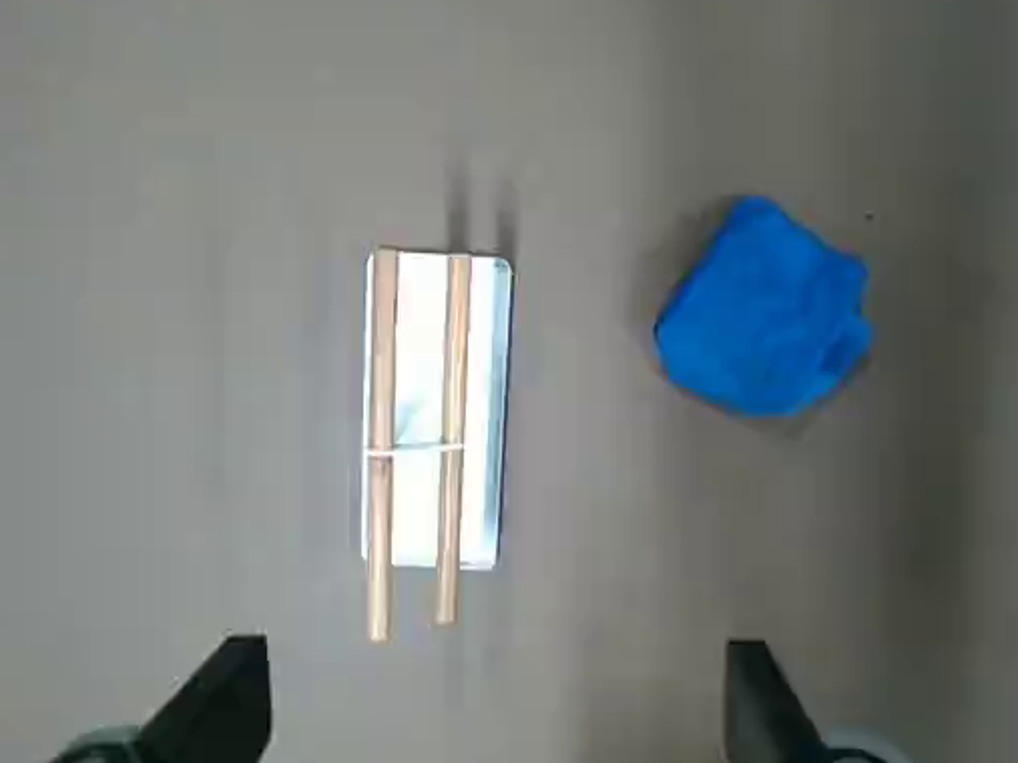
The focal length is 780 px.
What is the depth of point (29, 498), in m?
0.61
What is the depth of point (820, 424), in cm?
59.7
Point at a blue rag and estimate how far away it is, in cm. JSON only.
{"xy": [761, 332], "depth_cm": 57.5}
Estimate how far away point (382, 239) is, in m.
0.58
